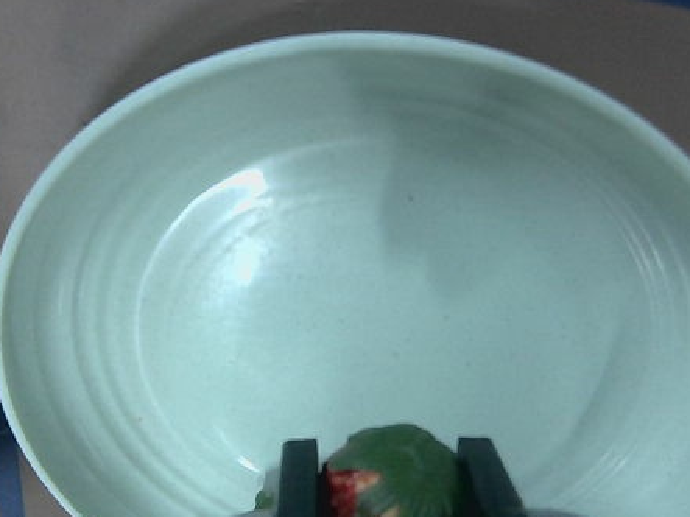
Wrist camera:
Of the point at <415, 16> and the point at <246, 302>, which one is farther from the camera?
point at <246, 302>
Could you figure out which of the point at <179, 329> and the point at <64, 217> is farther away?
point at <179, 329>
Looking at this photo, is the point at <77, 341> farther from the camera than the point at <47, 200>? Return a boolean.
True
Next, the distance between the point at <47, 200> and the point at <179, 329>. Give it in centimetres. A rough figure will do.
5
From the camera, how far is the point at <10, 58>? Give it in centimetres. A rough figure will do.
17
